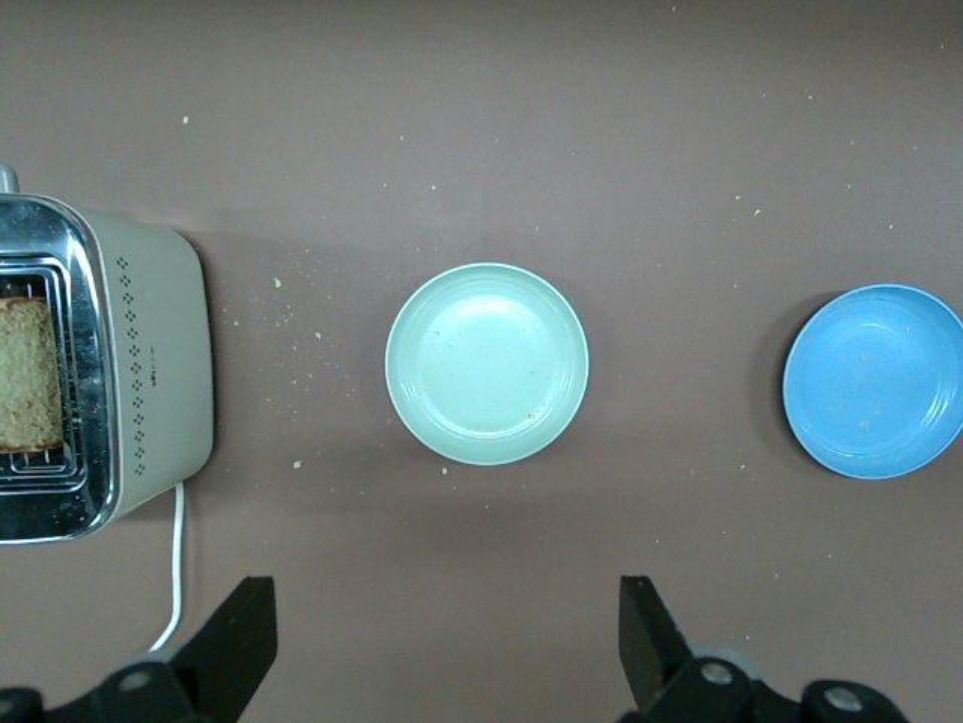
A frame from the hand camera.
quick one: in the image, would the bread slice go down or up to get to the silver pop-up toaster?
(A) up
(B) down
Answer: (A)
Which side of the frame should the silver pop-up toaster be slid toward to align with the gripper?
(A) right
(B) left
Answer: (A)
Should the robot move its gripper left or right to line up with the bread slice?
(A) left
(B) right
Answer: (A)
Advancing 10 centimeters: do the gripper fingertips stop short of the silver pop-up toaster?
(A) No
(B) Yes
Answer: (B)
